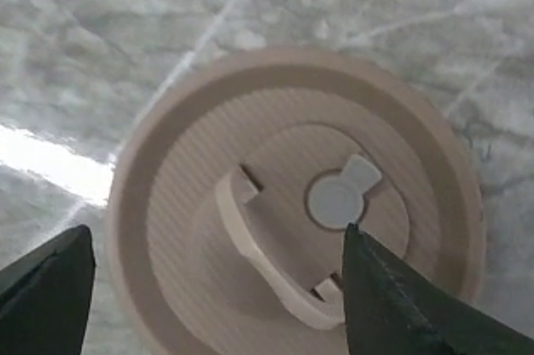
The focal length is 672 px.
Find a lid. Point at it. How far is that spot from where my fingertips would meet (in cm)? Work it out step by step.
Where the fingertips would meet: at (213, 245), depth ≈ 14.9 cm
Lid: at (191, 193), depth ≈ 21.1 cm
Ahead = object depth − fingertip depth = 21.1 − 14.9 = 6.2 cm
Right of the fingertips ≈ -0.9 cm
Down from the fingertips ≈ -0.9 cm
Straight-line distance = √(ahead² + right² + down²) = √(6.2² + (-0.9)² + (-0.9)²) = 6.3 cm
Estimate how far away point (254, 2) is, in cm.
21.2
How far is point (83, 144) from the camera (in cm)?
22.7
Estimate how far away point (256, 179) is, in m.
0.202
